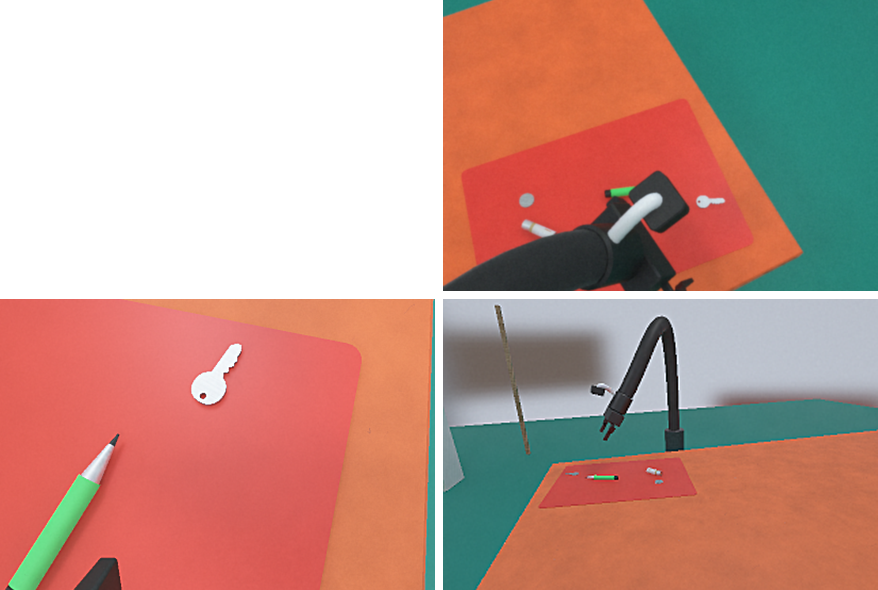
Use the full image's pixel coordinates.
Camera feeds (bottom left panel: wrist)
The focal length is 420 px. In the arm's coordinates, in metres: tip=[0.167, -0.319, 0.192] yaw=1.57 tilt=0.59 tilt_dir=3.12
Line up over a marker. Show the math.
Marker: pixel (55, 534)
Where the gripper would land: (288, 568)
Gap right in the image ≈ -0.115 m
Gap up in the image ≈ 0.017 m
Image right, in the arm's axes = (cos(yaw), sin(yaw)) = (cos(1.57), sin(1.57)) = (0.001, 1.000)
Image up, in the arm's axes = (-sin(yaw), cos(yaw)) = (-1.000, 0.001)
Move = gap right × image right + gap up × image up = -0.115 × (0.001, 1.000) + 0.017 × (-1.000, 0.001) = (-0.017, -0.115) m
Target = tip + move = (0.167, -0.319) + (-0.017, -0.115) = (0.150, -0.434) m
Distance to move = √((-0.017)² + (-0.115)²) = 0.116 m
Lined up to begin with (within 0.02 m)? 0.116 ≥ 0.02, so no
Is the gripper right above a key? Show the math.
Key: pixel (215, 379)
Where the gripper would land: (288, 568)
Gap right in the image ≈ -0.041 m
Gap up in the image ≈ 0.103 m
Image right, in the arm's axes = (cos(yaw), sin(yaw)) = (cos(1.57), sin(1.57)) = (0.001, 1.000)
Image up, in the arm's axes = (-sin(yaw), cos(yaw)) = (-1.000, 0.001)
Move = gap right × image right + gap up × image up = -0.041 × (0.001, 1.000) + 0.103 × (-1.000, 0.001) = (-0.103, -0.041) m
Target = tip + move = (0.167, -0.319) + (-0.103, -0.041) = (0.064, -0.360) m
Distance to move = √((-0.103)² + (-0.041)²) = 0.111 m
Lined up (within 0.02 m)? 0.111 ≥ 0.02, so no
